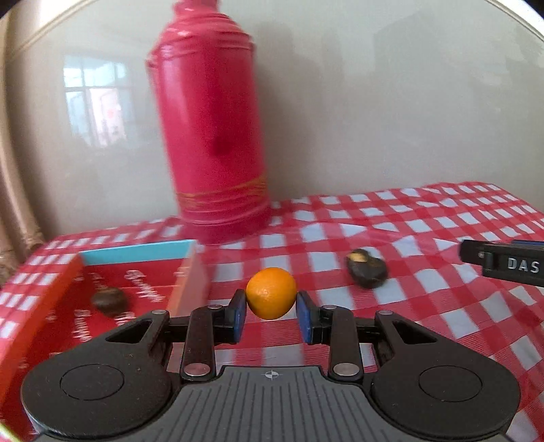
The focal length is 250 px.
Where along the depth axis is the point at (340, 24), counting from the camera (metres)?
about 0.325 m

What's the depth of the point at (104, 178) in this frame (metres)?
about 0.438 m

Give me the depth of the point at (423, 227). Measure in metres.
about 0.320 m

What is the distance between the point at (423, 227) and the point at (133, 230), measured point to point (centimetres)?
about 48.0 cm

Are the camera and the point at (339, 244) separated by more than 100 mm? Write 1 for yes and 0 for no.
1

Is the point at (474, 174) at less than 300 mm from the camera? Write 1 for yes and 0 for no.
0

